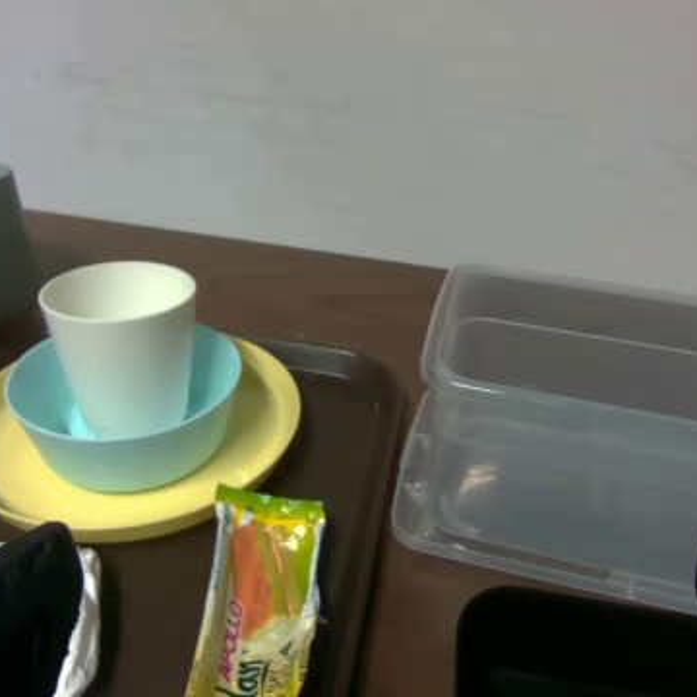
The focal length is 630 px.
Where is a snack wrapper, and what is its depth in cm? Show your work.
Location: (258, 626)
Endpoints: (209, 591), (316, 607)
Apparent size = √((316 − 209)² + (607 − 591)²) = 108 px
Real size ≈ 4.4 cm
Distance from the camera = focal length × real size ÷ apparent size = 630 × 4.4 ÷ 108 = 25.7 cm
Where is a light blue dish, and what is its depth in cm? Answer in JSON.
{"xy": [138, 463], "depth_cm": 30.1}
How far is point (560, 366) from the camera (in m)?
0.375
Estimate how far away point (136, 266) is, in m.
0.346
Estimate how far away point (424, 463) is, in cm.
35.2
